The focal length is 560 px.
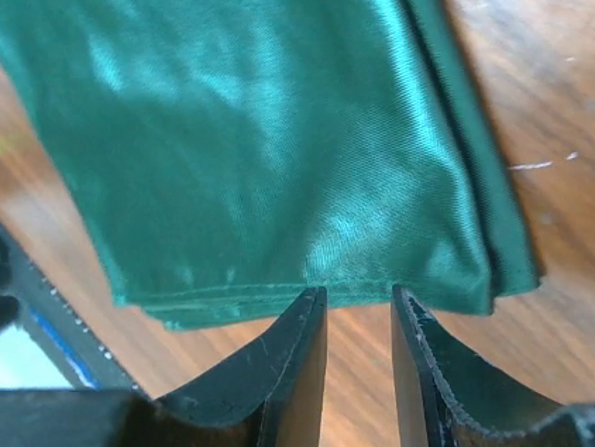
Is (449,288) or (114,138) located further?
(114,138)

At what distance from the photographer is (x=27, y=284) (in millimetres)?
466

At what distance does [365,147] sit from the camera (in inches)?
6.61

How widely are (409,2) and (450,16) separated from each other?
11mm

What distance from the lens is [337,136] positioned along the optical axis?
175 millimetres

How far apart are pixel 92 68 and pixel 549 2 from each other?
20.0 cm

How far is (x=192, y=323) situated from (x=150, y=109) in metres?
0.121

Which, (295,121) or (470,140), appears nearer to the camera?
(470,140)

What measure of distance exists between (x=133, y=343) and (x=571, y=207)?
31.7cm

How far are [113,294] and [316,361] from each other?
0.253 metres

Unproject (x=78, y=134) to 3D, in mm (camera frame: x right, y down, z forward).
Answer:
(-109, -44, 292)

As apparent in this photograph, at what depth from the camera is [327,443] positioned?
27.4 centimetres

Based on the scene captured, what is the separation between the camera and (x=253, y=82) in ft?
0.632

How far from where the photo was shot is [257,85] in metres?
0.192

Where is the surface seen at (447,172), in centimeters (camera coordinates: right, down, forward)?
(4.1, -1.4, 15.0)

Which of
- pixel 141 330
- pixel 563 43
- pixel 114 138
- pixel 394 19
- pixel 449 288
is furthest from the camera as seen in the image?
pixel 141 330

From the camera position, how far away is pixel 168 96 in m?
0.228

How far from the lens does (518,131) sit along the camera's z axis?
13.7 centimetres

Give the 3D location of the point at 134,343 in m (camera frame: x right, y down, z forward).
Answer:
(-0.107, 0.080, 0.381)

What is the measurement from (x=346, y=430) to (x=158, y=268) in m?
0.127

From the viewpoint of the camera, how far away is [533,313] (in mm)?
158

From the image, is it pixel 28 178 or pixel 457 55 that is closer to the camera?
pixel 457 55

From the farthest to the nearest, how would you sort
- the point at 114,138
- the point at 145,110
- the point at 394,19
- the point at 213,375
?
the point at 114,138, the point at 145,110, the point at 394,19, the point at 213,375
